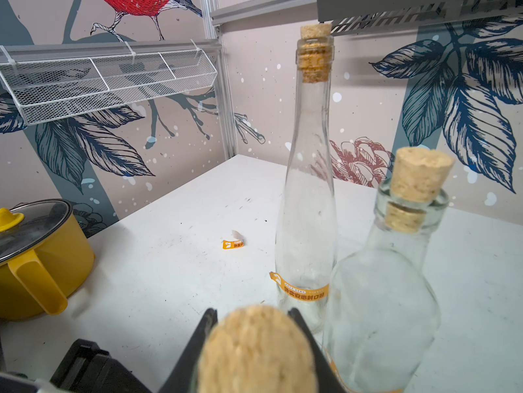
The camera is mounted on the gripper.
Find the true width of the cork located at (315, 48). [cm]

Something like 2.7 centimetres.

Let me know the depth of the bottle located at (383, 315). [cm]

About 12.7 centimetres.

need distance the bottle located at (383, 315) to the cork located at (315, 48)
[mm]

The distance is about 171 millimetres.

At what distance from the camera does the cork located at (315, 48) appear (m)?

Estimated at 0.162 metres.

